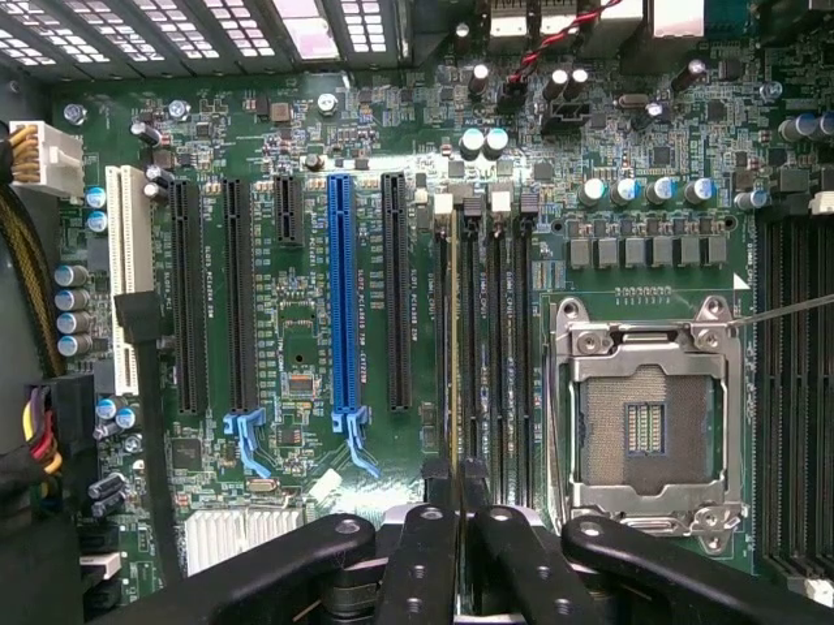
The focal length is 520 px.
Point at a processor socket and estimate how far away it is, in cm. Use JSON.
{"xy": [645, 422], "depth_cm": 19.9}
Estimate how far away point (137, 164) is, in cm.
20.2
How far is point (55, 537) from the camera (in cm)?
17.5
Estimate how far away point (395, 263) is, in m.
0.198
